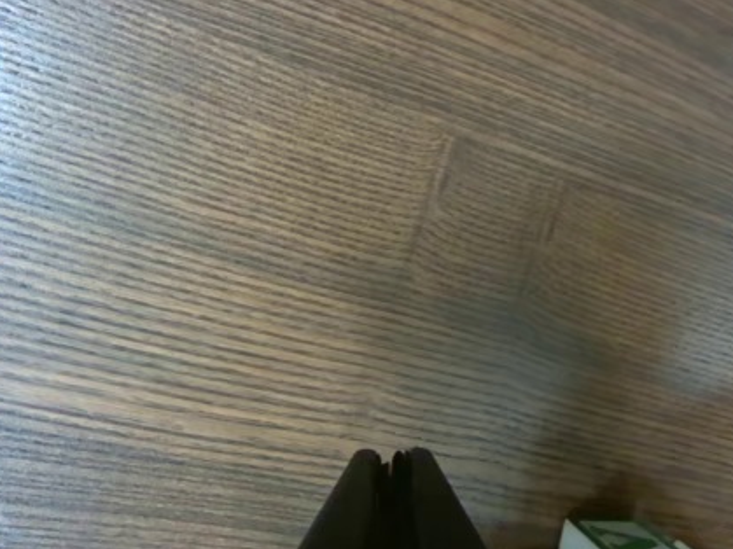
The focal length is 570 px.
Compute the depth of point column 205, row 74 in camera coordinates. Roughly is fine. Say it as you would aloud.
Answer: fourteen centimetres
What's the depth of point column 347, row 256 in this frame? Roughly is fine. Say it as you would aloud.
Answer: fifteen centimetres
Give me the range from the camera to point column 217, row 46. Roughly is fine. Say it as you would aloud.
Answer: fourteen centimetres
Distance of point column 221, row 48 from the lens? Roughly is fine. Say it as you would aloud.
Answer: fourteen centimetres
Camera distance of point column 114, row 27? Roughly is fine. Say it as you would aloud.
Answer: thirteen centimetres
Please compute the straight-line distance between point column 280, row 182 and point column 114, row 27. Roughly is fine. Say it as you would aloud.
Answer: five centimetres
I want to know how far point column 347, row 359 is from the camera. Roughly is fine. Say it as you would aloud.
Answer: fifteen centimetres
